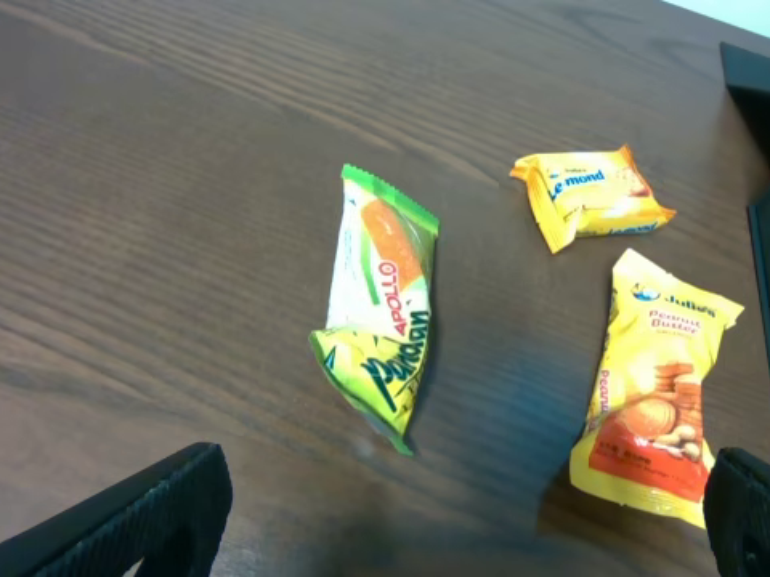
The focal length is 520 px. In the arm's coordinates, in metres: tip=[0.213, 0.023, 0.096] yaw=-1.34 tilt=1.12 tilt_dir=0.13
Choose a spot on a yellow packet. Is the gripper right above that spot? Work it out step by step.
Yellow packet: at (640, 454)
Where the gripper would land: (396, 571)
Offset right in the picture ≈ 0.086 m
Offset up in the picture ≈ 0.039 m
Picture right, in the arm's axes = (cos(yaw), sin(yaw)) = (cos(-1.34), sin(-1.34)) = (0.229, -0.973)
Picture up, in the arm's axes = (-sin(yaw), cos(yaw)) = (0.973, 0.229)
Move = offset right × picture right + offset up × picture up = 0.086 × (0.229, -0.973) + 0.039 × (0.973, 0.229) = (0.058, -0.075) m
New position = tip + move = (0.213, 0.023) + (0.058, -0.075) = (0.271, -0.052) m
Distance to move = √(0.058² + (-0.075)²) = 0.095 m
Lined up (within 0.02 m)? 0.095 ≥ 0.02, so no
